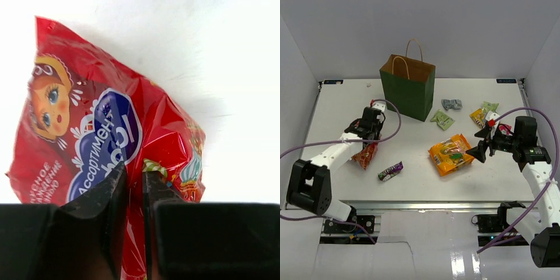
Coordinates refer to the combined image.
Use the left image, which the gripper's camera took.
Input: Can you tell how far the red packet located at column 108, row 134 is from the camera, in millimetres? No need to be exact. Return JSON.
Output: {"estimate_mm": 146}
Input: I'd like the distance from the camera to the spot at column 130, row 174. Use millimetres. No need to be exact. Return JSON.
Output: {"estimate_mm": 132}
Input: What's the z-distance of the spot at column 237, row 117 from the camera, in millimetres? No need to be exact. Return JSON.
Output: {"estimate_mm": 207}
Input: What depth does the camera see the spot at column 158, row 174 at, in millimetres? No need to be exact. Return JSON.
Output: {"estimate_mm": 125}
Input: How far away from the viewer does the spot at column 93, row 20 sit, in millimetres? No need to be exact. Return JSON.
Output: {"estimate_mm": 233}
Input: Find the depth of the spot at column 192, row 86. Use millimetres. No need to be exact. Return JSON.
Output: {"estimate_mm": 215}
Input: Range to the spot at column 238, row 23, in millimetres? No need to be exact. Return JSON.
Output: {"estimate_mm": 195}
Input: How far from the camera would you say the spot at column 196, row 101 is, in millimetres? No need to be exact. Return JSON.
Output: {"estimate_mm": 216}
